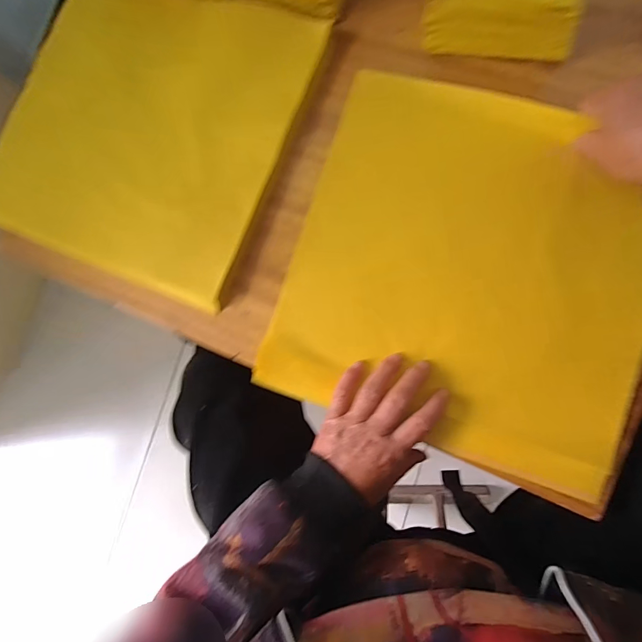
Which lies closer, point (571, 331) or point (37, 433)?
point (571, 331)

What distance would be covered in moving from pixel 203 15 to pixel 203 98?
0.301 feet

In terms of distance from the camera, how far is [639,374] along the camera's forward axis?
28.8 centimetres

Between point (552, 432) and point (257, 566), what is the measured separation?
0.26m

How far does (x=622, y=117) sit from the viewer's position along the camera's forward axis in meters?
0.26

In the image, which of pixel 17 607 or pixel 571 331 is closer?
pixel 571 331

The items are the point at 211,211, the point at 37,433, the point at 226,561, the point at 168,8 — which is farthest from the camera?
the point at 37,433

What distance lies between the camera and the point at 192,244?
0.39 m

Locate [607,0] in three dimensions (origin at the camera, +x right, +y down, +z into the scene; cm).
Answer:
(27.3, -30.1, 35.3)

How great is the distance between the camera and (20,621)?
1.23 meters

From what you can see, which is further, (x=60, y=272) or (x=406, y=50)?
(x=60, y=272)

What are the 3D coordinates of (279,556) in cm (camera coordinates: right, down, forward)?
(-2.8, 17.3, 26.8)

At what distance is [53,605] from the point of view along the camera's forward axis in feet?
4.29

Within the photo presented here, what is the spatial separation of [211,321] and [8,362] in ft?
2.91

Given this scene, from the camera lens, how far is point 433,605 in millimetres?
240

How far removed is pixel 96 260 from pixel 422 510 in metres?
0.67

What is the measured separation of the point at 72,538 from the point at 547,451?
168.7 centimetres

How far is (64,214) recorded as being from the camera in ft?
1.39

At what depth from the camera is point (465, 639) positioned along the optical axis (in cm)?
21.2

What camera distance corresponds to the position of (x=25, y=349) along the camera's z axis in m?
1.01

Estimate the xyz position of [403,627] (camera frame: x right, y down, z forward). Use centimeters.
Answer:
(5.5, 20.1, 23.0)

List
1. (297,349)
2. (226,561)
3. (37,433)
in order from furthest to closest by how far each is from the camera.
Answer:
(37,433) > (297,349) > (226,561)

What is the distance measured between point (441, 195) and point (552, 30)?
168 mm
